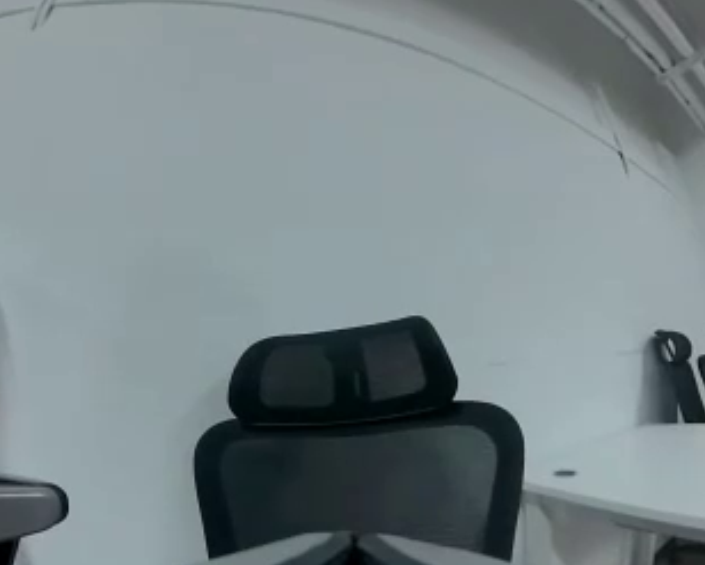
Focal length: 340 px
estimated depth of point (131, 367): 57 centimeters
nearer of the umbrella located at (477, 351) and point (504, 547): can't see any umbrella
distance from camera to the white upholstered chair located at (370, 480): not in frame
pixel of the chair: (358, 456)
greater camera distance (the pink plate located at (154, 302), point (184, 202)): not in view
